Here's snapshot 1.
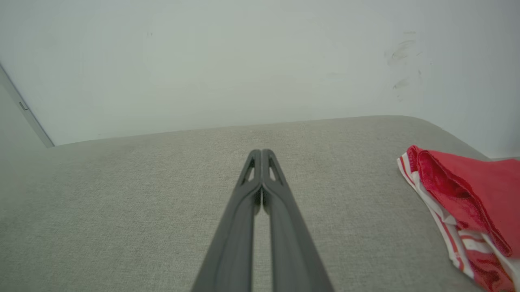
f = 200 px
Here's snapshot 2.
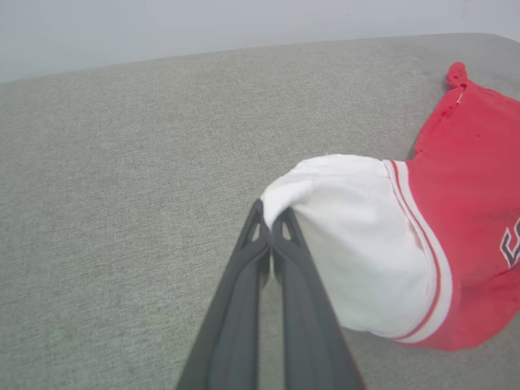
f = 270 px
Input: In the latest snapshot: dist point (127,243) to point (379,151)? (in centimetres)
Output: About 23.0 cm
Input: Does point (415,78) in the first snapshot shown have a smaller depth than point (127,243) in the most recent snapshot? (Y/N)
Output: N
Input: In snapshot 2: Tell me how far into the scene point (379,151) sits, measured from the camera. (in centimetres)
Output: About 24.8 cm
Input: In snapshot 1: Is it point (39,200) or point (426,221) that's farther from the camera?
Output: Point (39,200)
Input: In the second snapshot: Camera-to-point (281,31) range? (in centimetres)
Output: About 58.5 cm
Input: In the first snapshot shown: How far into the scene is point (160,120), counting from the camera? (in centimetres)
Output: About 75.1 cm
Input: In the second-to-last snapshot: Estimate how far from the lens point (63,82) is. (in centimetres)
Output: About 72.1 cm
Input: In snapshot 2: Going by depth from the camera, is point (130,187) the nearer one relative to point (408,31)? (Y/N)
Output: Y
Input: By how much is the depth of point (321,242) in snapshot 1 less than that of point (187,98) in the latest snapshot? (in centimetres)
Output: 10.2 cm
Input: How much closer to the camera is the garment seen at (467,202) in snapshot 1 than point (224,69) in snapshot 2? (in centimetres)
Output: 17.1 cm
